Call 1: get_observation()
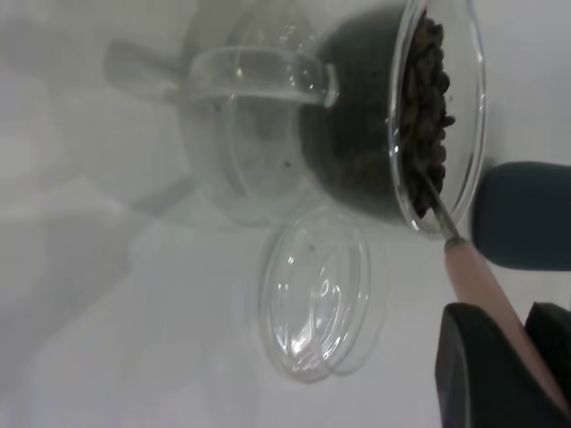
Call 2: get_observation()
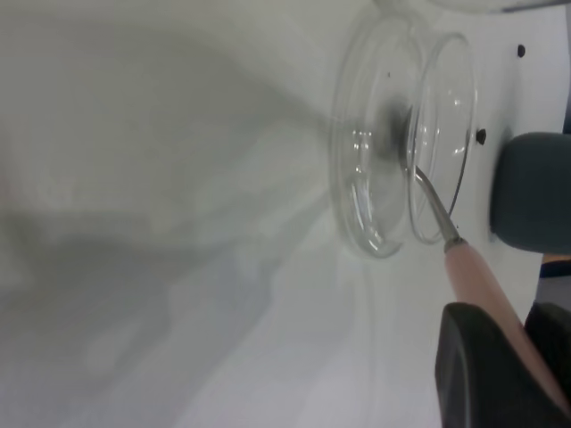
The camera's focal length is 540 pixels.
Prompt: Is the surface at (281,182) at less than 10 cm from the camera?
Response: nope

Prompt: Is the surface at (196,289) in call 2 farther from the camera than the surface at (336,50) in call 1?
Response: nope

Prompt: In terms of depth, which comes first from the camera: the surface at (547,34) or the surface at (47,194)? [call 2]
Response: the surface at (47,194)

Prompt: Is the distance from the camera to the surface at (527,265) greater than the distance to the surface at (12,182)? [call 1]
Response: yep

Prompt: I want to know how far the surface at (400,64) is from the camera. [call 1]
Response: roughly 16.8 cm

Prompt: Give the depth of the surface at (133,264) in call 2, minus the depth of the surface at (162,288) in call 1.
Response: -9.3 cm

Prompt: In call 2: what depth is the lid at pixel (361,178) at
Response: roughly 21.0 cm

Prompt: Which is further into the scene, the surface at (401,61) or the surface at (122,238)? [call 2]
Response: the surface at (401,61)

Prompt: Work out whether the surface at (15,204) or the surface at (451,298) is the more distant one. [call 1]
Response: the surface at (451,298)

